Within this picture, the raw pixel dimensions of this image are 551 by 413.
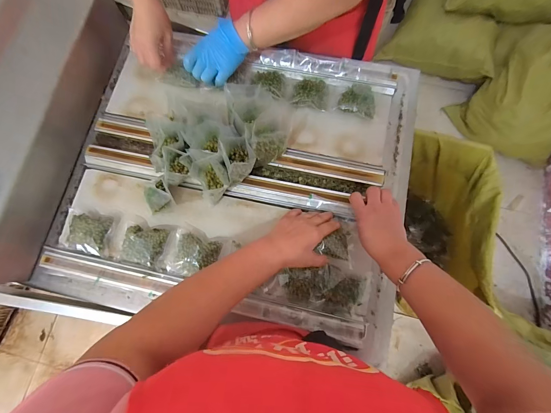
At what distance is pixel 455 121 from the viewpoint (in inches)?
52.56

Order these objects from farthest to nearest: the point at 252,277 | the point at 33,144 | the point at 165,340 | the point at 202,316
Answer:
the point at 33,144, the point at 252,277, the point at 202,316, the point at 165,340

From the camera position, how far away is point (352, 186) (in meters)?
0.543

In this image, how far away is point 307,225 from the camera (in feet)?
1.433

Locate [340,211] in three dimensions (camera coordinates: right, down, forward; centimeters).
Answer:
(12.3, 0.9, 51.4)

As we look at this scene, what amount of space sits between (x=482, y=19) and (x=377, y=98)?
1048mm

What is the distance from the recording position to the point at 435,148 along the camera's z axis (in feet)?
2.202

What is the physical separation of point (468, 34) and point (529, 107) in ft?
1.348

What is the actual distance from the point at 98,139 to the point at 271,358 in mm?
612

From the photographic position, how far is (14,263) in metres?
0.504

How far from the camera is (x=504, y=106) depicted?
1117 millimetres

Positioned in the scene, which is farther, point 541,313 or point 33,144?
point 541,313

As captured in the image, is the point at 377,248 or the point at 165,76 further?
the point at 165,76

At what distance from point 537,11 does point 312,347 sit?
1.644 m

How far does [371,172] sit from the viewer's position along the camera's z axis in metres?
0.530

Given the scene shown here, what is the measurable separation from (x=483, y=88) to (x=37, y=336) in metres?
2.298

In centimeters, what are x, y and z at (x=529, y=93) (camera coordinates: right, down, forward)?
(96.8, -43.2, 103.2)

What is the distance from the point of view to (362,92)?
547 millimetres

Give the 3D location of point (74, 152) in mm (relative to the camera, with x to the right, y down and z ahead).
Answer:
(-429, -116, 580)

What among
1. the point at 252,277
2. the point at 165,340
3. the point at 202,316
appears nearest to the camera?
the point at 165,340

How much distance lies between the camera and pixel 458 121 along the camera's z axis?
1327 millimetres

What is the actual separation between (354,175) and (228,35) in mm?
355
